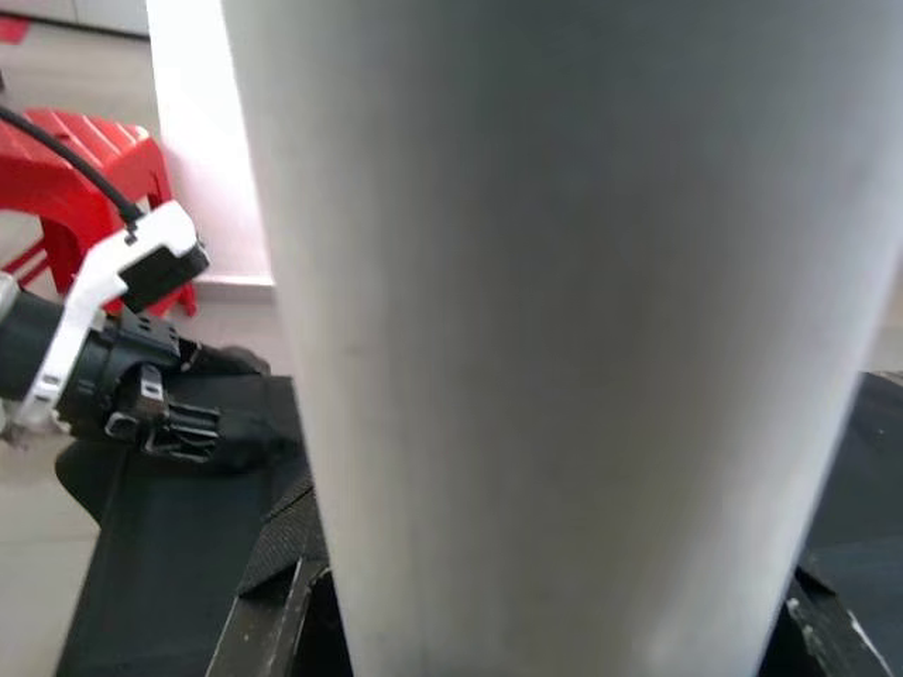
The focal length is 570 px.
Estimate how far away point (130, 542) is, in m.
0.238
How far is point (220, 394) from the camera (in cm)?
30.9
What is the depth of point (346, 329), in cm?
5.1
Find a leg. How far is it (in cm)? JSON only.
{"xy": [565, 312], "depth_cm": 4.4}
